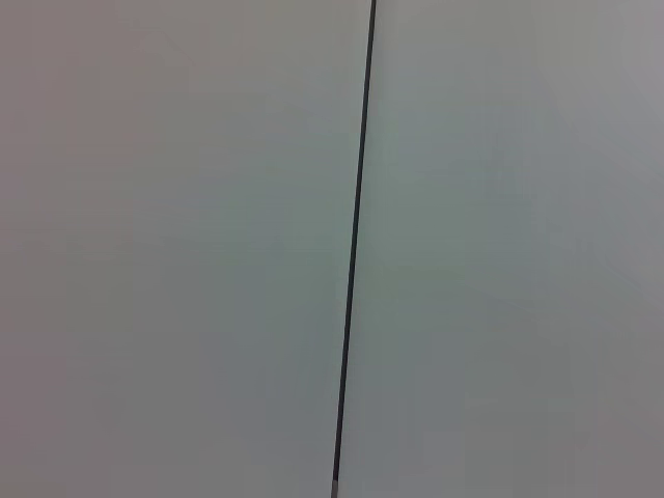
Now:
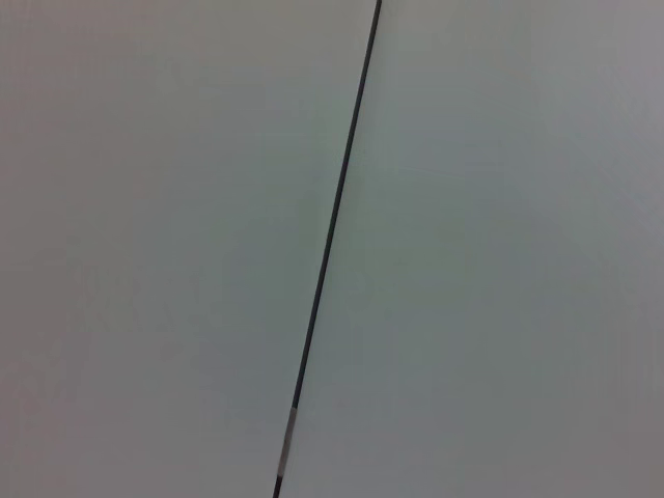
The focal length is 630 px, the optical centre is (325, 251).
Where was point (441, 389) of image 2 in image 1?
[471, 446]
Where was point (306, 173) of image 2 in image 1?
[321, 262]
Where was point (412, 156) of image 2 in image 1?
[414, 233]
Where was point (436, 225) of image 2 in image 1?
[445, 293]
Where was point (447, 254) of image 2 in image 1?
[459, 319]
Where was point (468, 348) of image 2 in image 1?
[491, 403]
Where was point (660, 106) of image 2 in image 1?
[634, 159]
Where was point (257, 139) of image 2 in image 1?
[275, 239]
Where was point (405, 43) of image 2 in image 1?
[394, 135]
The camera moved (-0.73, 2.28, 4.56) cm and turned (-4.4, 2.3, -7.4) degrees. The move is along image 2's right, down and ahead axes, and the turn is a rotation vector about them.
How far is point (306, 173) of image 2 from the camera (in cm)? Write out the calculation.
Same point in image 1: (321, 262)
Lens distortion: small
With the camera's turn undone = (321, 262) rotated by (4.4, -2.3, 7.4) degrees = (297, 211)
Shift in y = 211 - 173 = 38 px
Pixels from centre = 211 - 251 = -40 px
Depth = (focal length * move down - pixels from centre * move ahead) / shift = (630 * 2.28 - (-40) * 4.56) / 38 = (1436.4 - (-182.4)) / 38 = 1618.8 / 38 = 42.6 cm
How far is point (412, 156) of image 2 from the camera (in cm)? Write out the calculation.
Same point in image 1: (414, 233)
Lens distortion: small
With the camera's turn undone = (414, 233) rotated by (4.4, -2.3, 7.4) degrees = (393, 195)
Shift in y = 195 - 156 = 39 px
Pixels from centre = 195 - 251 = -56 px
Depth = (focal length * move down - pixels from centre * move ahead) / shift = (630 * 2.28 - (-56) * 4.56) / 39 = (1436.4 - (-255.36)) / 39 = 1691.76 / 39 = 43.4 cm
